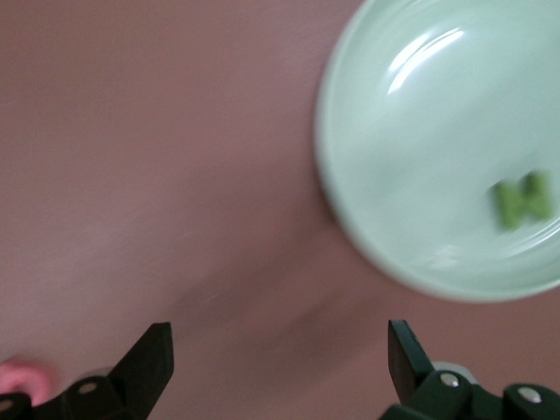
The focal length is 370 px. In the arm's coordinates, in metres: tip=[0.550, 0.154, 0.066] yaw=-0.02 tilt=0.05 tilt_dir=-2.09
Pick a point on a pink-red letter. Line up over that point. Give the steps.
Pink-red letter: pixel (17, 378)
Going straight down, the gripper lands at: (289, 270)
Error right in the picture ≈ -0.183 m
Error up in the picture ≈ -0.074 m
Picture right, in the arm's axes = (cos(yaw), sin(yaw)) = (cos(-0.02), sin(-0.02)) = (1.000, -0.020)
Picture up, in the arm's axes = (-sin(yaw), cos(yaw)) = (0.020, 1.000)
Move = error right × picture right + error up × picture up = -0.183 × (1.000, -0.020) + (-0.074) × (0.020, 1.000) = (-0.184, -0.070) m
Goal = tip + move = (0.550, 0.154) + (-0.184, -0.070) = (0.366, 0.084) m
Length of the move = √((-0.184)² + (-0.070)²) = 0.197 m
Lined up before moving (within 0.02 m)? 0.197 ≥ 0.02, so no
